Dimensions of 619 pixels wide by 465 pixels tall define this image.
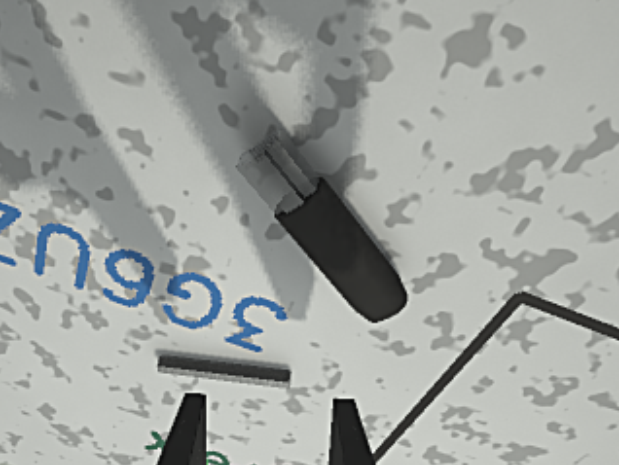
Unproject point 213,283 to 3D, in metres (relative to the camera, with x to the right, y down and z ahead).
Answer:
(-0.027, 0.014, 0.158)

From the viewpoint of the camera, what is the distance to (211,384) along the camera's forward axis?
18.3cm

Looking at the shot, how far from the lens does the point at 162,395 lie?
0.617 feet

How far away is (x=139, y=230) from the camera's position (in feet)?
0.492

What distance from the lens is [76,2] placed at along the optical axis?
0.390ft

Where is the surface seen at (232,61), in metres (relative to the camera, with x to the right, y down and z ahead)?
(-0.017, -0.036, 0.124)

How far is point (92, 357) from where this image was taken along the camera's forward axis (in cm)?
18.0

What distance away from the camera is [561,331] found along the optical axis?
0.519 ft

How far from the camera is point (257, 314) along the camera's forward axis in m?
0.163

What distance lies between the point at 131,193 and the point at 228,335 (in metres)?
0.053

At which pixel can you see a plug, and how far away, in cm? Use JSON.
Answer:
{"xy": [324, 226], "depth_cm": 13.1}

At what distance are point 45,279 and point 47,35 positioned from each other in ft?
0.236

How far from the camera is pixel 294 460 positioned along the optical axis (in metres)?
0.202
